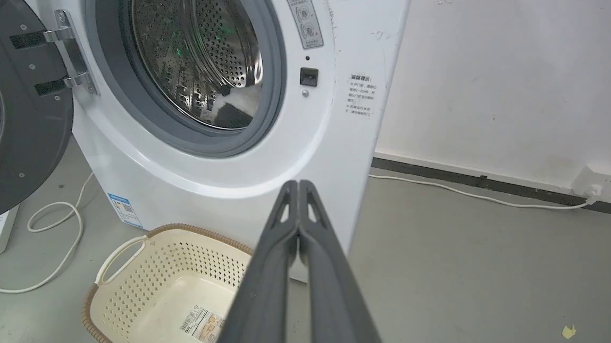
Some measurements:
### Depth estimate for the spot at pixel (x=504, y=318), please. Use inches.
22.4 inches

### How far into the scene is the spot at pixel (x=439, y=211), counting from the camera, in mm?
821 millimetres

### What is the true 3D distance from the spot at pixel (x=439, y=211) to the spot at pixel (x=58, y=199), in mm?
1228 millimetres

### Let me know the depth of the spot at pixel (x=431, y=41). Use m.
0.718 metres

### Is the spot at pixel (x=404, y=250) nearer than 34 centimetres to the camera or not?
no

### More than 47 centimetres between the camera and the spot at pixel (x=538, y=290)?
yes

